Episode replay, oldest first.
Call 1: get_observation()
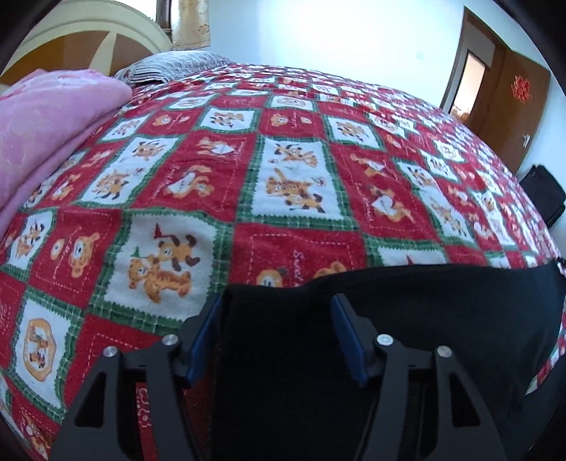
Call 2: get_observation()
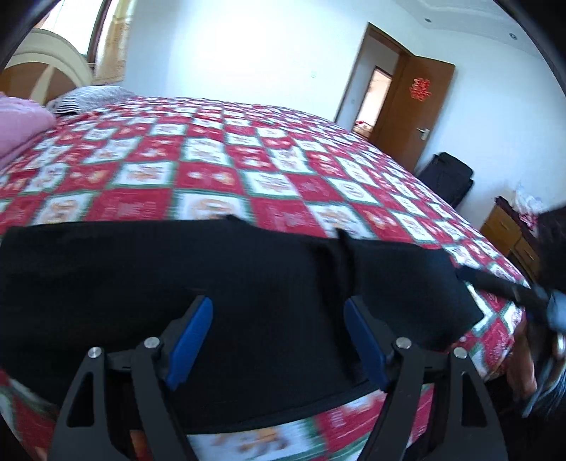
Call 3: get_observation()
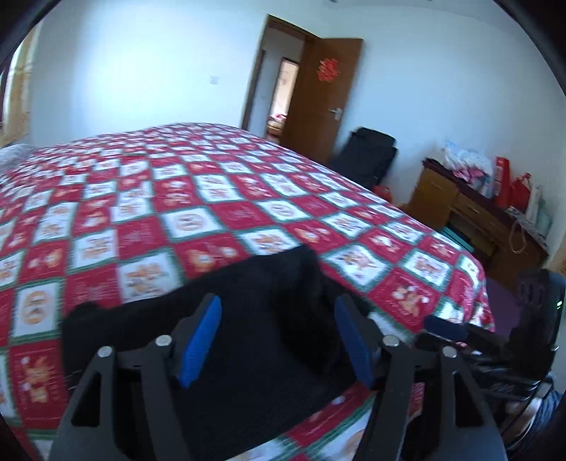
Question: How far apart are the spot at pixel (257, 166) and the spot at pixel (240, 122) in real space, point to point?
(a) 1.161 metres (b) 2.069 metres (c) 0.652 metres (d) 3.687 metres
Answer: b

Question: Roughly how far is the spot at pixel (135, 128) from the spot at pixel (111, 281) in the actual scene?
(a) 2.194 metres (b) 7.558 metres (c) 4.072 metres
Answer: a

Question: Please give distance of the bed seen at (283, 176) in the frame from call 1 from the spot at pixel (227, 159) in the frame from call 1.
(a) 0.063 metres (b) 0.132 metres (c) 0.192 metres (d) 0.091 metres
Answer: a

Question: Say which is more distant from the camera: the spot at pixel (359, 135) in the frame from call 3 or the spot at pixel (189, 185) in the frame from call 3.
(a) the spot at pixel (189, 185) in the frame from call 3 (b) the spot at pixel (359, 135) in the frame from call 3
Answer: b

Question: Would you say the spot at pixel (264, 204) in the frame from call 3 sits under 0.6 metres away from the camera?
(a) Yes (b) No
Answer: a

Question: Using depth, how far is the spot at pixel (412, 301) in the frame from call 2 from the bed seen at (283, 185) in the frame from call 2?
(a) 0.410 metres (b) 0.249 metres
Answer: b

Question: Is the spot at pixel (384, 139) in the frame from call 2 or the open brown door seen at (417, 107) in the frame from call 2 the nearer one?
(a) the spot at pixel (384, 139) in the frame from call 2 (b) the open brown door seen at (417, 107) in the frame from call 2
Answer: b

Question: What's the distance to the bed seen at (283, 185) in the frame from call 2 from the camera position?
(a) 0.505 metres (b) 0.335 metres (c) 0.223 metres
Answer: b

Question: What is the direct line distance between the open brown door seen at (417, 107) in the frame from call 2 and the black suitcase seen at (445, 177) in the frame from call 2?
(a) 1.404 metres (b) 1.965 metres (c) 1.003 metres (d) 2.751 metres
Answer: c

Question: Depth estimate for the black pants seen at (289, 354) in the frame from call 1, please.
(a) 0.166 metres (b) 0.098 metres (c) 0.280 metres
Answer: b

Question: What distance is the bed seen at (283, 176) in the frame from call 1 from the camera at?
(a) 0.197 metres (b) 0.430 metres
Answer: a

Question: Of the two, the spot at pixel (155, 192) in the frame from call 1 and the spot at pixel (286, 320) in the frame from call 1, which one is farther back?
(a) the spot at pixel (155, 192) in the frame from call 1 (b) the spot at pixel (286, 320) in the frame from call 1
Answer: a

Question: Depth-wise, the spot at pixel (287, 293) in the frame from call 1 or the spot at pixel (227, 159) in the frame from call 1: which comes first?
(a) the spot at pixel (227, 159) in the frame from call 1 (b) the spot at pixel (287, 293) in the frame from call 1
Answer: b

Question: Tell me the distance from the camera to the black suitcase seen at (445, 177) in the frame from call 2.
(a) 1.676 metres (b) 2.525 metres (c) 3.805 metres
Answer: a

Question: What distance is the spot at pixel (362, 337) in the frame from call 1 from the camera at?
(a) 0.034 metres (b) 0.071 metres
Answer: b

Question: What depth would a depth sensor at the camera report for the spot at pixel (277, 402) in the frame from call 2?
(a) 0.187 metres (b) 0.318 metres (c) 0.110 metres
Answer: c

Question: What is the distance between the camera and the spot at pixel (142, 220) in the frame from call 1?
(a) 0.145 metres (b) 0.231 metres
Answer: a

